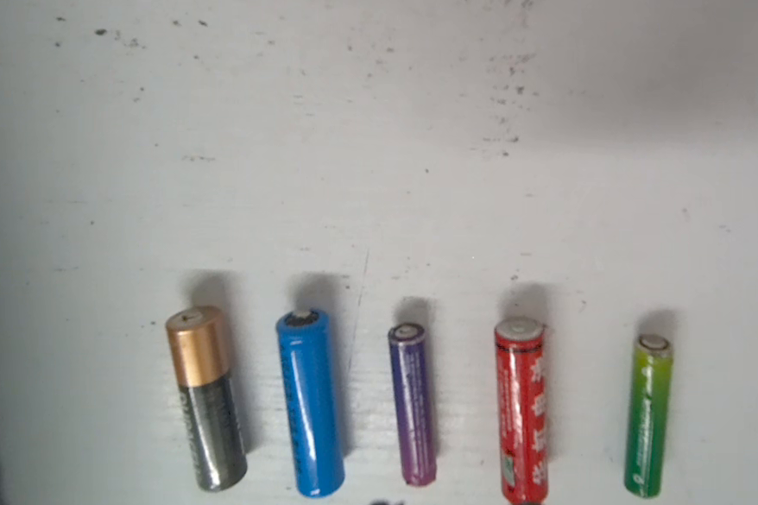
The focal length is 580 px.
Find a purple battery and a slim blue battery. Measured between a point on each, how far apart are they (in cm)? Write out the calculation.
Purple battery: pixel (407, 339), depth ~ 15.5 cm
Slim blue battery: pixel (304, 328), depth ~ 15.2 cm
Gap across the image ~ 2.7 cm
Depth gap = 15.5 - 15.2 = 0.3 cm
Distance = sqrt(gap across the image**2 + depth gap**2) = sqrt(2.7**2 + 0.3**2) = 2.7 cm
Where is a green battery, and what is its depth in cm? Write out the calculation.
Pixel: (655, 356)
Opposite edges: (641, 496), (655, 334)
Span in pixels = sqrt((655 - 641)**2 + (496 - 334)**2) = 163 px
Actual span ~ 4.4 cm
Depth = focal length * actual span / span in pixels = 580 * 4.4 / 163 = 15.7 cm
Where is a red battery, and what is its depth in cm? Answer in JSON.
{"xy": [522, 418], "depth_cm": 15.3}
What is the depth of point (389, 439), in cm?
17.2
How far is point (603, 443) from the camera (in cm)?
16.8
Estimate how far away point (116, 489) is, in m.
0.181
